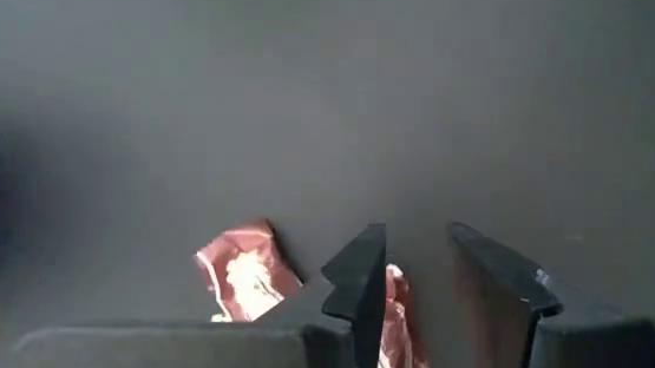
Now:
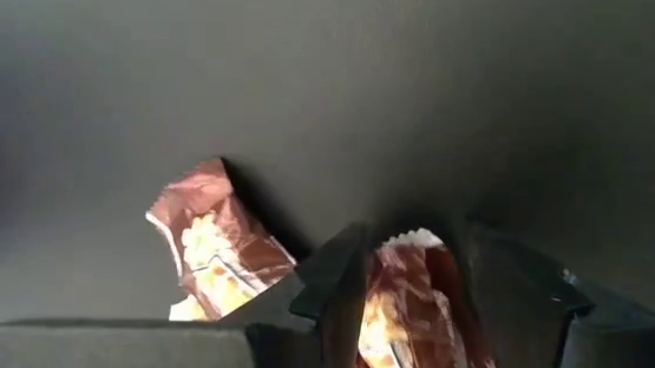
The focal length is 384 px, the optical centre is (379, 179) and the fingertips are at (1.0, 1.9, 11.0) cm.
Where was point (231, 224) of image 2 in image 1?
[269, 258]
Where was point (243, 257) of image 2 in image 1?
[274, 279]
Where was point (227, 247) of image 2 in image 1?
[264, 271]
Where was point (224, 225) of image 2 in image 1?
[264, 258]
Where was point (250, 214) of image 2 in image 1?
[280, 254]
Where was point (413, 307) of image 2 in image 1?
[393, 325]
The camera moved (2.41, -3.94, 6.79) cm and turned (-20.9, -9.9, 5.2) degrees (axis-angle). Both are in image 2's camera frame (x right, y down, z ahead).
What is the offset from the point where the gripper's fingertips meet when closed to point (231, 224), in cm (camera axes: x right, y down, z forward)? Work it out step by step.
Same point in image 1: (269, 258)
Lens distortion: small
With the camera's turn undone = (269, 258) rotated by (20.9, 9.9, -5.2) degrees = (340, 122)
Disparity in x = 340 − 231 = 109 px
Pixels from centre = 340 − 379 = -39 px
Depth = (focal length × move right − pixels from centre × move ahead) ÷ disparity = (384 × 2.41 − (-39) × 6.79) ÷ 109 = (925.44 − (-264.81)) ÷ 109 = 1190.25 ÷ 109 = 10.9 cm
Right of the camera = (x − centre x) × depth ÷ focal length = (231 − 379) × 10.9 ÷ 384 = -4.2 cm
Down from the camera = (y − centre y) × depth ÷ focal length = (224 − 179) × 10.9 ÷ 384 = 1.3 cm
From the fingertips = (right, down, depth) − fingertips = (-4.2, 1.3, 10.9) − (1.0, 1.9, 11.0) = (-5.2, -0.6, -0.1) cm
Is that point where the fingertips would close? no
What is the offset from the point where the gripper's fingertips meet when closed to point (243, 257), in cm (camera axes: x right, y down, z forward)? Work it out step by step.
Same point in image 1: (274, 279)
Lens distortion: small
With the camera's turn undone = (274, 279) rotated by (20.9, 9.9, -5.2) degrees = (348, 141)
Disparity in y = 141 − 257 = -116 px
Pixels from centre = 141 − 179 = -38 px
Depth = (focal length × move down − pixels from centre × move ahead) ÷ disparity = (384 × (-3.94) − (-38) × 6.79) ÷ (-116) = (-1512.96 − (-258.02)) ÷ (-116) = -1254.94 ÷ (-116) = 10.8 cm
Right of the camera = (x − centre x) × depth ÷ focal length = (243 − 379) × 10.8 ÷ 384 = -3.8 cm
Down from the camera = (y − centre y) × depth ÷ focal length = (257 − 179) × 10.8 ÷ 384 = 2.2 cm
From the fingertips = (right, down, depth) − fingertips = (-3.8, 2.2, 10.8) − (1.0, 1.9, 11.0) = (-4.8, 0.3, -0.2) cm
Is that point where the fingertips would close? maybe
